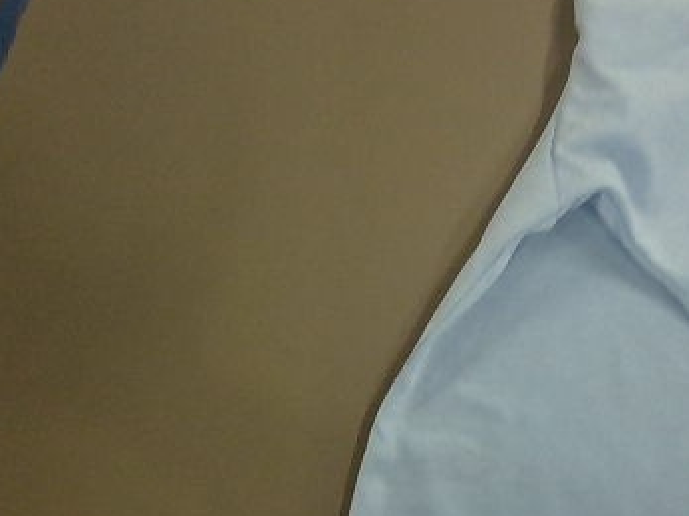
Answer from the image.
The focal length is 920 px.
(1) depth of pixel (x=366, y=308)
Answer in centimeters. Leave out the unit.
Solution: 33
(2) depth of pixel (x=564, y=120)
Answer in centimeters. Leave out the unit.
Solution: 34
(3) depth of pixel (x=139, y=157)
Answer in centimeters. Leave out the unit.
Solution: 33
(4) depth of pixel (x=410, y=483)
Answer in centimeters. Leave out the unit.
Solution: 31
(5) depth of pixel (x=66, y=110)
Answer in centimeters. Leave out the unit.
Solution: 33
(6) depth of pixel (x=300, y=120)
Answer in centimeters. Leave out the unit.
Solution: 34
